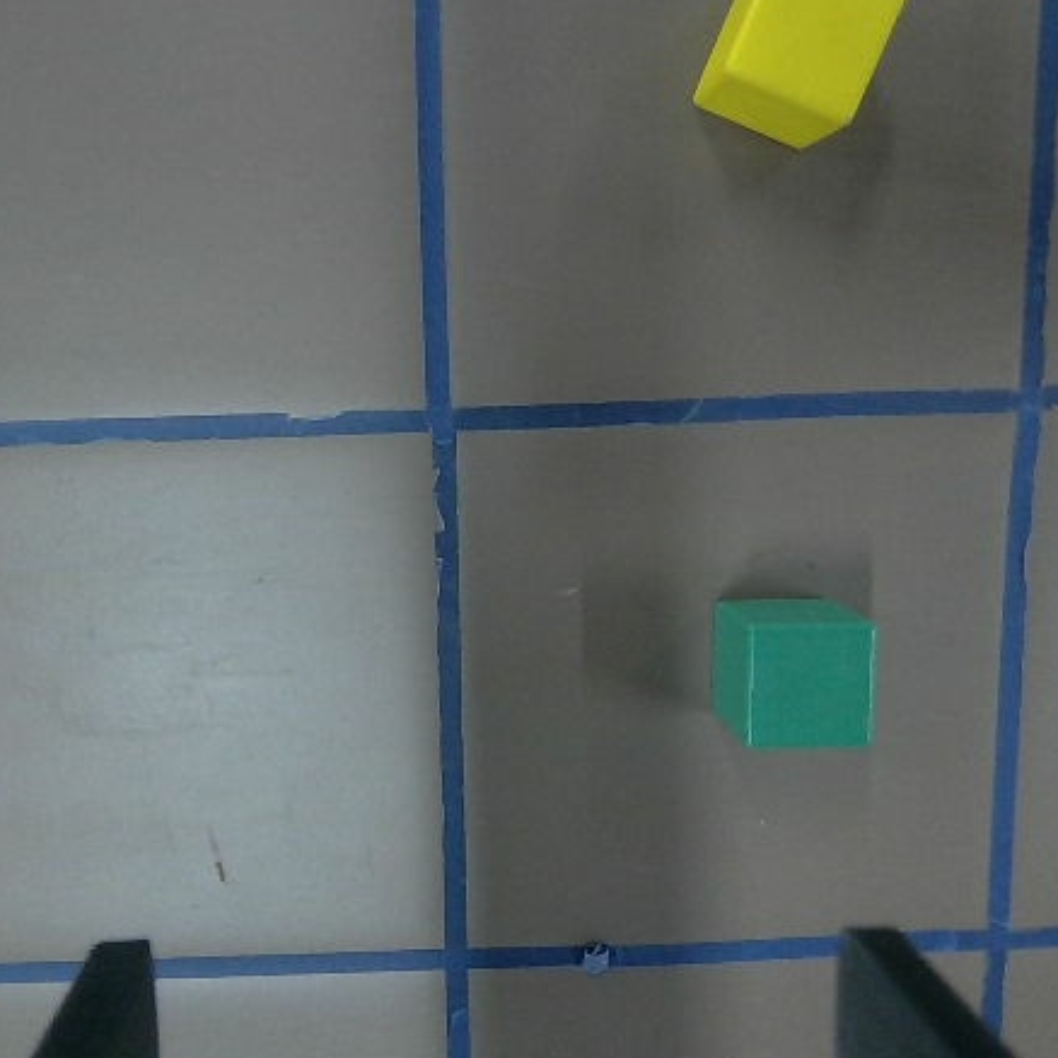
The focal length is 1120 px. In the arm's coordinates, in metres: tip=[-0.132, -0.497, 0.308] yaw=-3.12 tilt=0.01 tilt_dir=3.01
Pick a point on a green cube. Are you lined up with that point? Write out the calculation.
Green cube: at (793, 655)
Where the gripper would land: (430, 608)
Error right in the picture ≈ 0.137 m
Error up in the picture ≈ -0.012 m
Picture right, in the arm's axes = (cos(yaw), sin(yaw)) = (cos(-3.12), sin(-3.12)) = (-1.000, -0.022)
Picture up, in the arm's axes = (-sin(yaw), cos(yaw)) = (0.022, -1.000)
Move = error right · picture right + error up · picture up = 0.137 · (-1.000, -0.022) + (-0.012) · (0.022, -1.000) = (-0.137, 0.009) m
Goal = tip + move = (-0.132, -0.497) + (-0.137, 0.009) = (-0.269, -0.488) m
Length of the move = √((-0.137)² + 0.009²) = 0.137 m
Lined up (within 0.02 m)? 0.137 ≥ 0.02, so no
